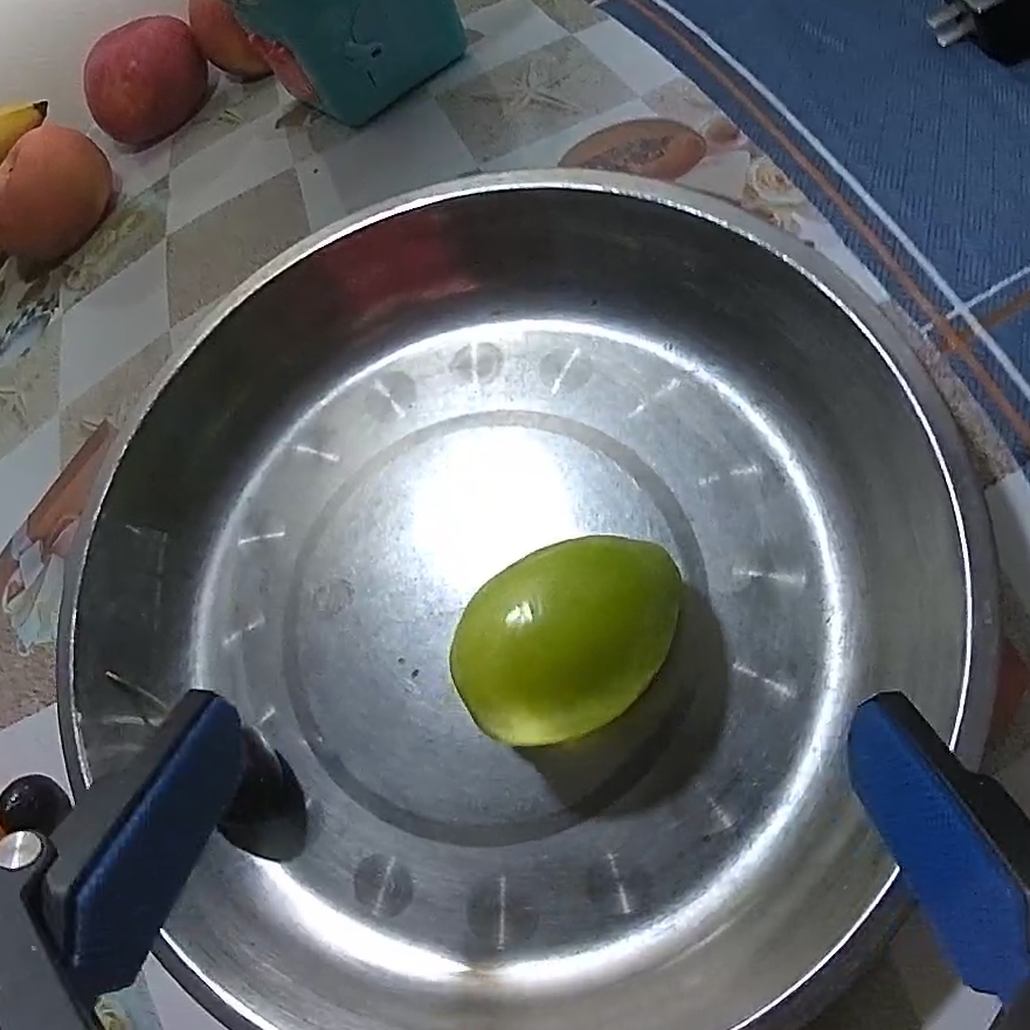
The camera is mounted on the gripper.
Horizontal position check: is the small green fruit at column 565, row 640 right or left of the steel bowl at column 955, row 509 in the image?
left

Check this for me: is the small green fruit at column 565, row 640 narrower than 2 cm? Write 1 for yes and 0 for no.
0

